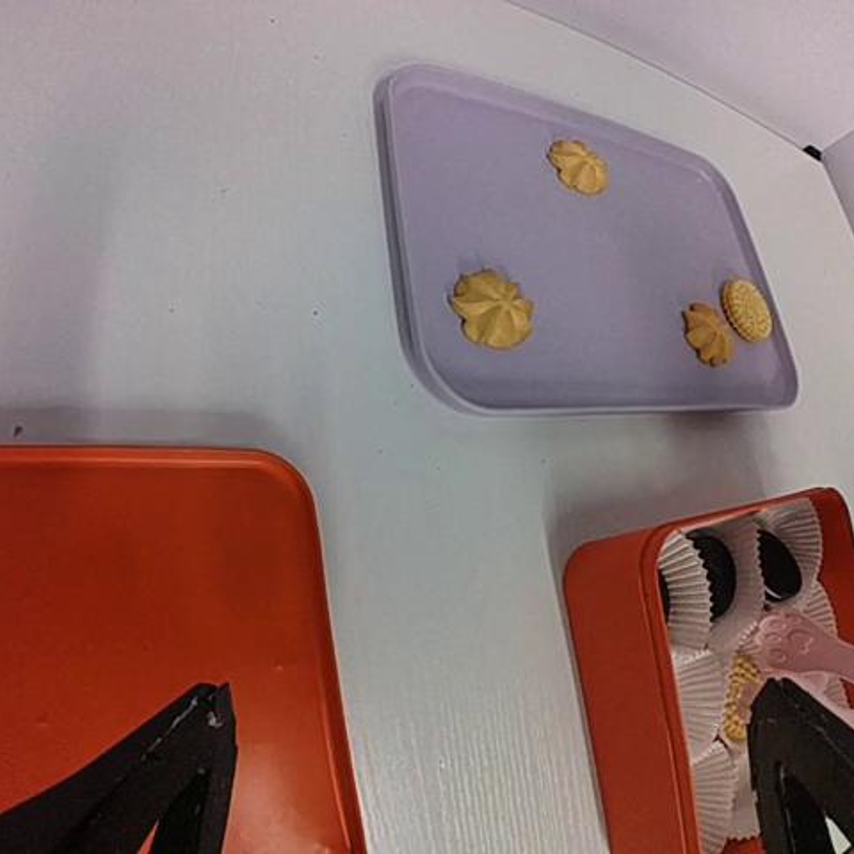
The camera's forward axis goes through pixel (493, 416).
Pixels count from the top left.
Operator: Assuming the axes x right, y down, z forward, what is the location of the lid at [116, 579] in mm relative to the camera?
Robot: (-132, 57, 179)
